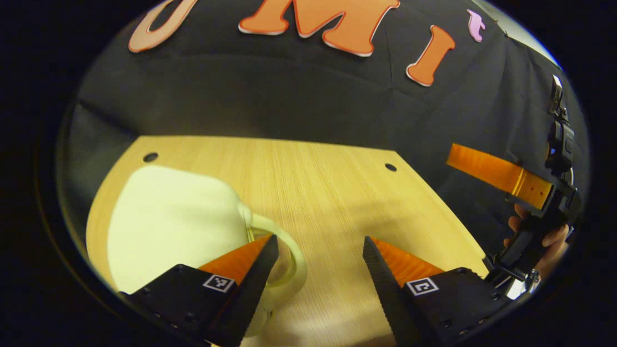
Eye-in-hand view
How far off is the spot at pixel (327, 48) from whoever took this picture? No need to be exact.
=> 0.40 m.
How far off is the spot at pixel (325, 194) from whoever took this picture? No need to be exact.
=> 0.51 m.
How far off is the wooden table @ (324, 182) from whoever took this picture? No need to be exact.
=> 0.56 m.
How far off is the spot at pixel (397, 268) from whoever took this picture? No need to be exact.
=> 0.09 m.
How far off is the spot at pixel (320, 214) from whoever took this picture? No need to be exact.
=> 0.45 m.
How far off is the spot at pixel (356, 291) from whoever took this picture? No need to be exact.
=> 0.29 m.
